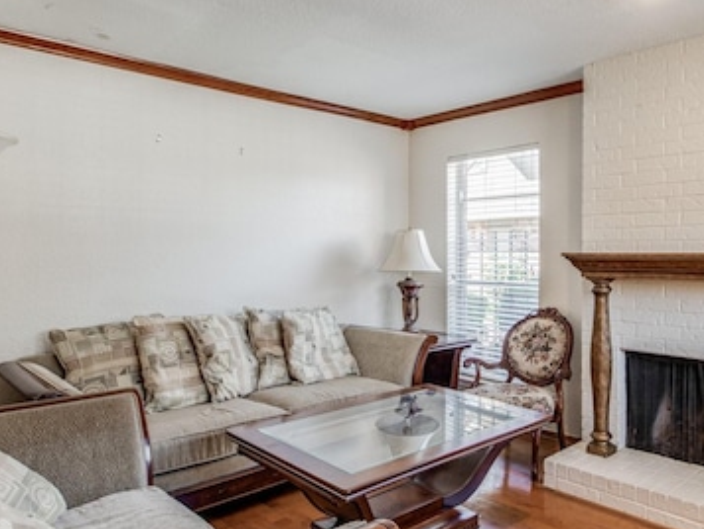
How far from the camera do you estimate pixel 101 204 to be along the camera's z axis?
3.60 meters

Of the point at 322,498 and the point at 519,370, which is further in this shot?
the point at 519,370

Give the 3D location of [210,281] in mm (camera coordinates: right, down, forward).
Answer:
(-908, 100, 4005)

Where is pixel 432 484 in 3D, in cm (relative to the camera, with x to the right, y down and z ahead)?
(40, 103, 275)

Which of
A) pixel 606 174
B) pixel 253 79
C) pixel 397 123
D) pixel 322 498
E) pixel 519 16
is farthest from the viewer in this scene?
pixel 397 123

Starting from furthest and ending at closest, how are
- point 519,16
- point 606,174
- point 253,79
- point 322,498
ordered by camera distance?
point 253,79, point 606,174, point 519,16, point 322,498

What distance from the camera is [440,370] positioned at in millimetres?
4131

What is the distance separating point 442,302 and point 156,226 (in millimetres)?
2270

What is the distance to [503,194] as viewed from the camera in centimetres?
430

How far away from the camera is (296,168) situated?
14.4 feet

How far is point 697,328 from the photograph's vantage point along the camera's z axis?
2.87 m

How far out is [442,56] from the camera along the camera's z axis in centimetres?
330

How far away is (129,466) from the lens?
7.68 feet

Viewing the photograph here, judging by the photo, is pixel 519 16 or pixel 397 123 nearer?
pixel 519 16

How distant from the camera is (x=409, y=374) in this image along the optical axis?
3.69 meters

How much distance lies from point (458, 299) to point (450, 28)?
7.80 feet

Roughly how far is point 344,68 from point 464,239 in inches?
68.7

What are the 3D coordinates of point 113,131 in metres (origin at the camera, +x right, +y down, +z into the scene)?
(-1.39, -0.80, 3.63)

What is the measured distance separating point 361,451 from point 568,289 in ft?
7.02

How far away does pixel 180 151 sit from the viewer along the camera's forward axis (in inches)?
153

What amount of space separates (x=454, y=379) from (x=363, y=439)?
1.74 m

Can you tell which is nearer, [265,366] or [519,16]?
[519,16]

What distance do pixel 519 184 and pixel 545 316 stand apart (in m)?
1.04
